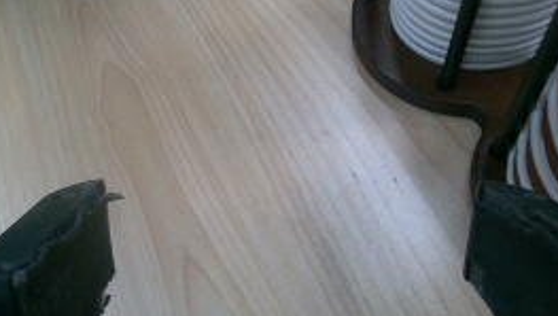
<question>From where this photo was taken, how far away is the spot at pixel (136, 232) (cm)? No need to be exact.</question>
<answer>20</answer>
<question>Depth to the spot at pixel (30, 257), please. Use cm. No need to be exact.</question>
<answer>6</answer>
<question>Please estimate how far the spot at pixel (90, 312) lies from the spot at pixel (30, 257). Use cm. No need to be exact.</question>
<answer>2</answer>
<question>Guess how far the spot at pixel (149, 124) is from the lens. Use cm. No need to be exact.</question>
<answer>23</answer>
